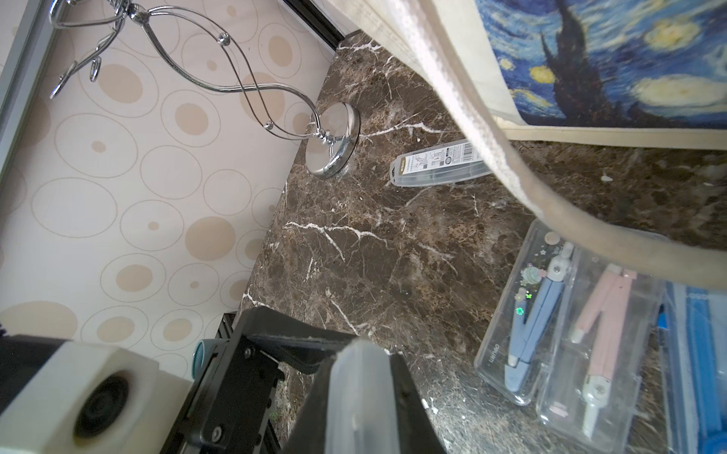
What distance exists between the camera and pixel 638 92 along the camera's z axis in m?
0.115

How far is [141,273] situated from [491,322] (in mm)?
663

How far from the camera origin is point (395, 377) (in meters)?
0.080

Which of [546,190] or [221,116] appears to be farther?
[221,116]

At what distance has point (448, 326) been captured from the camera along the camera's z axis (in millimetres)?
263

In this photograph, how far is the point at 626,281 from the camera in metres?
0.171

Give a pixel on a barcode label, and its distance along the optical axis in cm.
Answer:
(440, 163), 29.8 cm

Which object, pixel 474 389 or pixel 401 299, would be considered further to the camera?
pixel 401 299

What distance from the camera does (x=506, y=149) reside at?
103 mm

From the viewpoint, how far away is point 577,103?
143mm

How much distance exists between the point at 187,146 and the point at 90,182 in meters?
0.166

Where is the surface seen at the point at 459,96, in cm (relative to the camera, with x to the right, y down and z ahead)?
(3.3, -4.1, 8.7)

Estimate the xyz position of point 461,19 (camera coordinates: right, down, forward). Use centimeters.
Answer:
(5.1, -9.9, 13.0)

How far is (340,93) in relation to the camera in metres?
0.549

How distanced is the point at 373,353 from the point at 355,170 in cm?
38.2

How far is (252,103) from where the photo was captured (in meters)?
0.588

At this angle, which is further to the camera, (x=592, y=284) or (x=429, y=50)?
(x=592, y=284)

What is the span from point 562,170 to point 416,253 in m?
0.161
